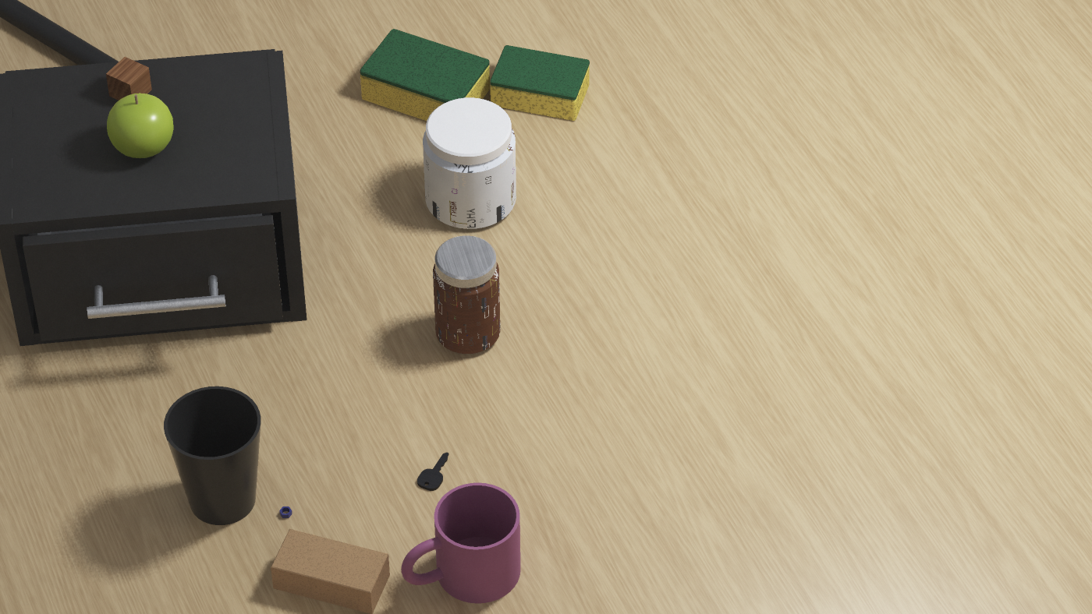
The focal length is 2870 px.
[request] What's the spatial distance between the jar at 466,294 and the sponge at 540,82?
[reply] I get 0.35 meters.
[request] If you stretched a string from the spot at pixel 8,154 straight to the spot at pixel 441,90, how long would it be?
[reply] I get 0.46 meters.
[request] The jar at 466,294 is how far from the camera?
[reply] Maybe 2.63 meters.
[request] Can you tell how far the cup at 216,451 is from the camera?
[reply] 2.57 meters.
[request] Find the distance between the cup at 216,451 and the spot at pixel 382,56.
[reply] roughly 0.53 meters
